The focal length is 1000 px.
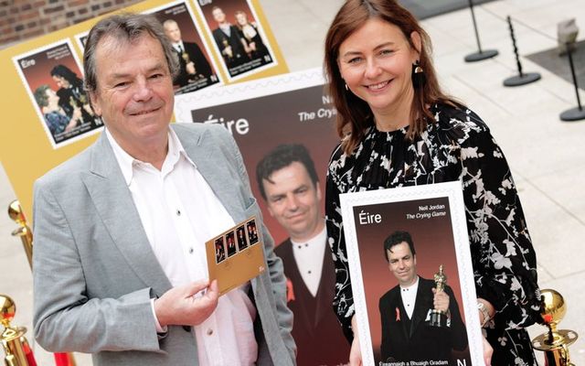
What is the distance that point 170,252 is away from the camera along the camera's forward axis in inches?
116

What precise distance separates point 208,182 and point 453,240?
867 mm

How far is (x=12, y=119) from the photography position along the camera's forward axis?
459cm

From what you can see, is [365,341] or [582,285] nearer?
[365,341]

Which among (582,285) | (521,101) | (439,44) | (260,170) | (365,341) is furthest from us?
(439,44)

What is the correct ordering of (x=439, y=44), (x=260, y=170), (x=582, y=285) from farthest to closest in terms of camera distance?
(x=439, y=44), (x=582, y=285), (x=260, y=170)

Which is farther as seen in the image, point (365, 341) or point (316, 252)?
point (316, 252)

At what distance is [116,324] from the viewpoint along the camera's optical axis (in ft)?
9.37

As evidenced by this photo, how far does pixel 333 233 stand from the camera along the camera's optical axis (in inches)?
119

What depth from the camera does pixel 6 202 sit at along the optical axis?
367 inches

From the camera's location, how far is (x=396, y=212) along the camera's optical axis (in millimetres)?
2604

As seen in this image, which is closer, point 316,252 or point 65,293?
point 65,293

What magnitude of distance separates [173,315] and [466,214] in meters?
0.88

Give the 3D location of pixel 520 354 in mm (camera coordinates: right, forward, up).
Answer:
(645, 2818, -484)

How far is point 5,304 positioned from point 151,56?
1847 mm

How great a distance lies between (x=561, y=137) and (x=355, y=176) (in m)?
5.20

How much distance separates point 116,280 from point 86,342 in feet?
0.65

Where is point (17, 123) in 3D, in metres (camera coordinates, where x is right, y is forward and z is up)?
(-1.27, 4.60, 0.28)

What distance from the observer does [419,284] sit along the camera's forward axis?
2600mm

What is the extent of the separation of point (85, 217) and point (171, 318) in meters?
0.39

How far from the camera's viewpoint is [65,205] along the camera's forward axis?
9.53ft

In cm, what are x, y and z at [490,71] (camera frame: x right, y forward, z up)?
(189, 950, 106)

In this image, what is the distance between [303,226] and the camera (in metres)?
4.52
